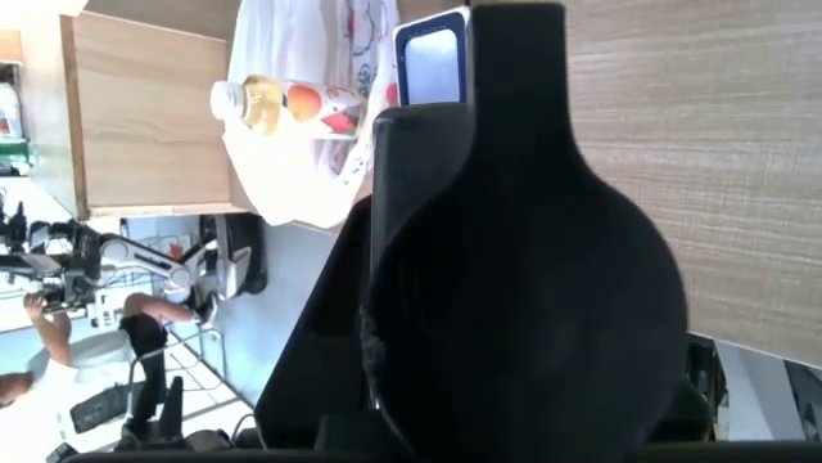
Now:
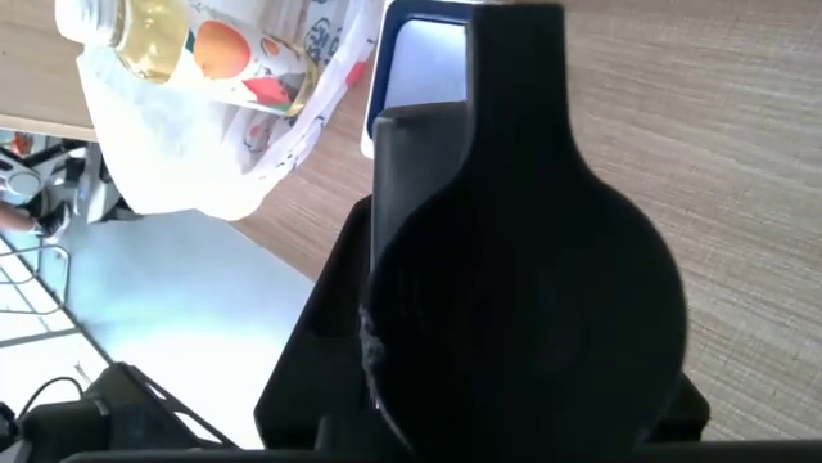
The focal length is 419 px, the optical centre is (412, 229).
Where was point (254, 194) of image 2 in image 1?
[343, 201]
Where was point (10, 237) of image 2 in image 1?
[176, 329]
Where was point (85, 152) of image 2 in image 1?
[216, 243]
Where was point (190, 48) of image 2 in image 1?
[285, 105]
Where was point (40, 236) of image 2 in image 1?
[198, 323]
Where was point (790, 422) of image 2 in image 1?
[739, 215]
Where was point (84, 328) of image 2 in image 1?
[242, 396]
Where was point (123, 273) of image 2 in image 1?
[264, 339]
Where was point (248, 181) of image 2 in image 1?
[338, 185]
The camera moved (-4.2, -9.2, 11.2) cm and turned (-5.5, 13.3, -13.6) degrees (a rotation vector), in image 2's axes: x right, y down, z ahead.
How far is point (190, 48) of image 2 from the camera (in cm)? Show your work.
Same point in image 1: (285, 105)
Lens distortion: small
Without the rotation = (285, 105) rotated by (5.5, -13.3, 13.6) degrees = (206, 2)
Parallax in y = 2 - 48 = -46 px
Pixels from centre = 2 - 229 = -227 px
Depth = (focal length · move down - pixels from centre · move ahead) / parallax = (419 · (-9.2) - (-227) · 11.2) / (-46) = (-3854.8 - (-2542.4)) / (-46) = -1312.4 / (-46) = 28.5 cm
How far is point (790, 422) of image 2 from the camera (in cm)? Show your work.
Same point in image 1: (739, 215)
Lens distortion: small
Without the rotation = (739, 215) rotated by (5.5, -13.3, 13.6) degrees = (605, 236)
Parallax in y = 236 - 422 = -186 px
Pixels from centre = 236 - 229 = 7 px
Depth = (focal length · move down - pixels from centre · move ahead) / parallax = (419 · (-9.2) - 7 · 11.2) / (-186) = (-3854.8 - 78.4) / (-186) = -3933.2 / (-186) = 21.1 cm
